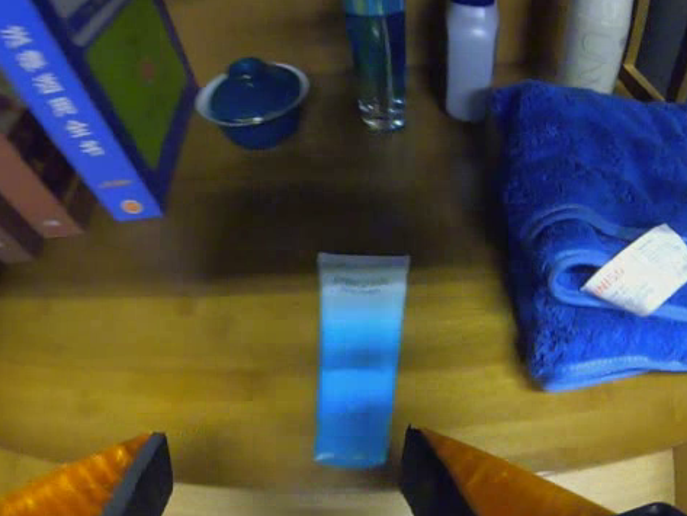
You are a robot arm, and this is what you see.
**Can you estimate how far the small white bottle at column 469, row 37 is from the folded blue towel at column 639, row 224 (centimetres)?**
15.0 cm

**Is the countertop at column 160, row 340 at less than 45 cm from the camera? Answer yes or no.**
yes

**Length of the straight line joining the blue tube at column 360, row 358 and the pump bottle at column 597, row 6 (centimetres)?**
26.3 cm

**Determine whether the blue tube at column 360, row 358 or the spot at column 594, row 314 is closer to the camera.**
the spot at column 594, row 314

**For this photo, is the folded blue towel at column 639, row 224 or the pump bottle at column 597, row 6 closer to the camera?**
the folded blue towel

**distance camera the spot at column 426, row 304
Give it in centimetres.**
24.2 cm

